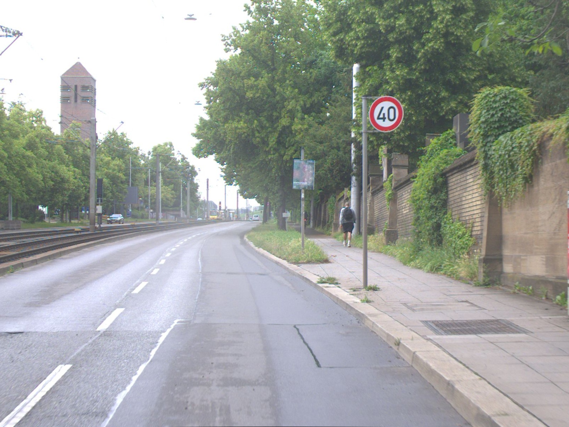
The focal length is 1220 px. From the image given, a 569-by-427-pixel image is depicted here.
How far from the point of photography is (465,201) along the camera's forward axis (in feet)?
84.2

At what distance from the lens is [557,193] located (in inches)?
674

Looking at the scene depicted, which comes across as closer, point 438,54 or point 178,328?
point 178,328

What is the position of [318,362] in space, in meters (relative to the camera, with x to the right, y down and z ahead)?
(0.31, 1.36, 11.24)

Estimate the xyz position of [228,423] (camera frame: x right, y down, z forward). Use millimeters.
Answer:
(-383, 1417, 8266)

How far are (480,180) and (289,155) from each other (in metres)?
53.6

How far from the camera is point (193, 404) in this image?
8.95m

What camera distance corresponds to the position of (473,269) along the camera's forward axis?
21918mm

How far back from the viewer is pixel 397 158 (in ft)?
150

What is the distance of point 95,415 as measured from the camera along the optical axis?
851 centimetres

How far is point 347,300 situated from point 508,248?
11.5 ft

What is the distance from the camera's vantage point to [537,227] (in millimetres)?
18422

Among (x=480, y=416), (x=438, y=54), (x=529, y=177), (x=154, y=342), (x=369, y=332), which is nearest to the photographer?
(x=480, y=416)

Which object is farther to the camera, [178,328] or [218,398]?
[178,328]

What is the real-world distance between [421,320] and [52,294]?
7386mm

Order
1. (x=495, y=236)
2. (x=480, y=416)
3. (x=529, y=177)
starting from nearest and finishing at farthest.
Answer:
(x=480, y=416)
(x=529, y=177)
(x=495, y=236)

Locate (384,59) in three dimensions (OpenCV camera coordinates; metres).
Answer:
(3.57, -5.46, 43.57)

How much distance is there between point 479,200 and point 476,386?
50.1ft

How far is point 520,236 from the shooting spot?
19.7 m

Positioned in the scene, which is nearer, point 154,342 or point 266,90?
point 154,342

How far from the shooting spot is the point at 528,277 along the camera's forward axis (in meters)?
18.9

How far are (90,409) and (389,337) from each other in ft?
17.1

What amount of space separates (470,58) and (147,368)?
32545 millimetres
